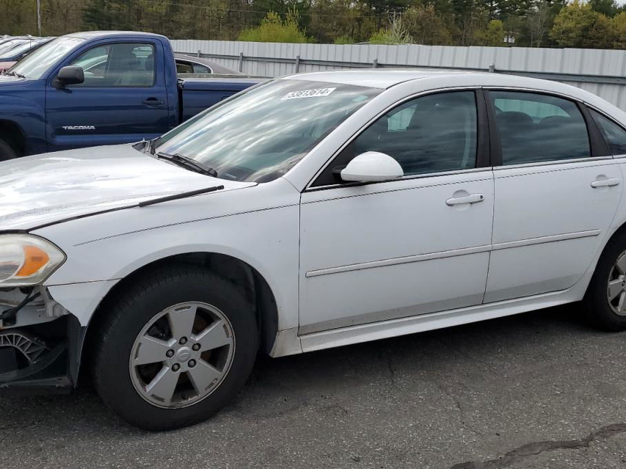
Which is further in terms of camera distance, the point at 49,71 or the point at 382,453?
the point at 49,71

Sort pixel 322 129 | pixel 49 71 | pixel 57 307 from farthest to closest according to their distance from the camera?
pixel 49 71, pixel 322 129, pixel 57 307

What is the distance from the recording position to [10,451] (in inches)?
120

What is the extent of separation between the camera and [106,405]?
10.7ft

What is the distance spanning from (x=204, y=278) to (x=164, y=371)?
440mm

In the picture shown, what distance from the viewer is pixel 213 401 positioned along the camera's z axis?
3.31m

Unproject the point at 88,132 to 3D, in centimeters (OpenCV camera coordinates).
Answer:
(-237, -108, 763)

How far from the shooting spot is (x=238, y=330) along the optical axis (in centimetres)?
330

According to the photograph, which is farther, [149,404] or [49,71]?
[49,71]

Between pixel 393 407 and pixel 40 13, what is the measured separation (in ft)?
278

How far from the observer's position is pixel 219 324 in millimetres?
3249

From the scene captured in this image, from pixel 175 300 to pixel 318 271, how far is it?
72cm

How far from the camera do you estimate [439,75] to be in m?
4.12

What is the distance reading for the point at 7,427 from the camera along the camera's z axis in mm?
3237

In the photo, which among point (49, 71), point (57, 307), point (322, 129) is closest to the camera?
point (57, 307)

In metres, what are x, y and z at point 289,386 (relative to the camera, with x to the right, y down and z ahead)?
(-0.12, 0.80, 3.80)

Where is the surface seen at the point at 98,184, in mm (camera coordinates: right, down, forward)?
(-1033, -240, 3480)

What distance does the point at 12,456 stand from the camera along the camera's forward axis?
118 inches

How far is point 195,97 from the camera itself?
8179 millimetres

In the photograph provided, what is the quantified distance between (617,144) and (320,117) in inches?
80.0

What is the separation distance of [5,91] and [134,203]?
192 inches

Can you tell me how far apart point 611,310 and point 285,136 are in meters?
2.44
